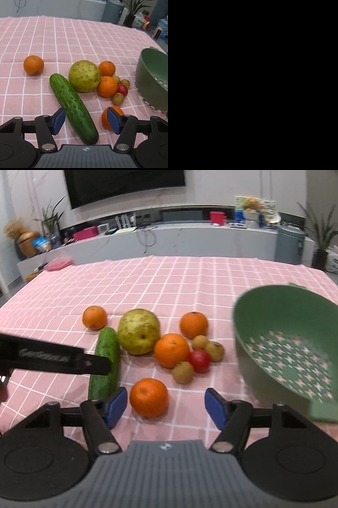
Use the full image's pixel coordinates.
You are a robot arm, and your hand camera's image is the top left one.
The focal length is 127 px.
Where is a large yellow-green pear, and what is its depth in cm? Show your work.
Location: (84, 76)
Edges: (69, 69), (99, 84)
Span in pixels = √((99 - 69)² + (84 - 69)²) = 34 px
Actual span ≈ 6.4 cm
Depth = focal length × actual span / span in pixels = 127 × 6.4 / 34 = 23.9 cm
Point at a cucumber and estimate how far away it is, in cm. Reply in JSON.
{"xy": [72, 106], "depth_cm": 20.1}
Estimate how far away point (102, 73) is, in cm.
30.7
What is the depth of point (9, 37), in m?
0.350
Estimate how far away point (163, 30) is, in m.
1.933
